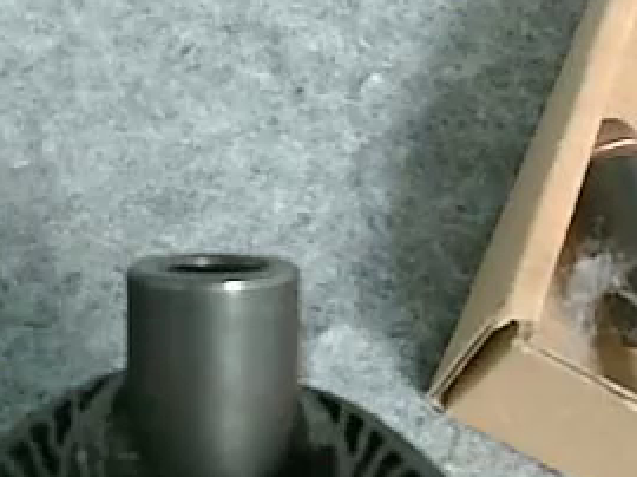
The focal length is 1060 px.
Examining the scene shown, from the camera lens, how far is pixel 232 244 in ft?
0.645

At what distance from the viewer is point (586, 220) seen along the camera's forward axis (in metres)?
0.204

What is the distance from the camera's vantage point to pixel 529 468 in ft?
0.620

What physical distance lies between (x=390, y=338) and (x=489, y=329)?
0.035 metres

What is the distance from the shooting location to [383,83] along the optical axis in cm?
22.3

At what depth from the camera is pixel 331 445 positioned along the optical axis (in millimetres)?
111

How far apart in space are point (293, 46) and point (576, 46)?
0.058 metres

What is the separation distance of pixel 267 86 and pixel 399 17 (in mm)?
37

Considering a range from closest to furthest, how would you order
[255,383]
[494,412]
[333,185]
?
1. [255,383]
2. [494,412]
3. [333,185]

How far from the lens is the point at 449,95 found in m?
0.225

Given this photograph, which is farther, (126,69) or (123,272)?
(126,69)

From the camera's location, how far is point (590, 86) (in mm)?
183

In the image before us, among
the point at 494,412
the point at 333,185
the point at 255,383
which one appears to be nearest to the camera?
the point at 255,383

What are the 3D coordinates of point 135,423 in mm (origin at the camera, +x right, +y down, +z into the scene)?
(-19, 19, 109)

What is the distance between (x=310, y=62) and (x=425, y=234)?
4.5cm

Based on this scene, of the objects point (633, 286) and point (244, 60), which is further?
point (244, 60)

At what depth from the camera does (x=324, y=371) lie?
18.9 cm

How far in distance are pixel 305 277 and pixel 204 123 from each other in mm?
38

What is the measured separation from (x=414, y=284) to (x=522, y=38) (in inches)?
2.77

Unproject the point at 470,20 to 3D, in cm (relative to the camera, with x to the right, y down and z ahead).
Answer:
(3.4, -4.9, 23.7)

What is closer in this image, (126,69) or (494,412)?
(494,412)

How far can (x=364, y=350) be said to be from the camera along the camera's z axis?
193 mm

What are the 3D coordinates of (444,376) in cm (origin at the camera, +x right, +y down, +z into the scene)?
(2.1, 2.3, 18.2)
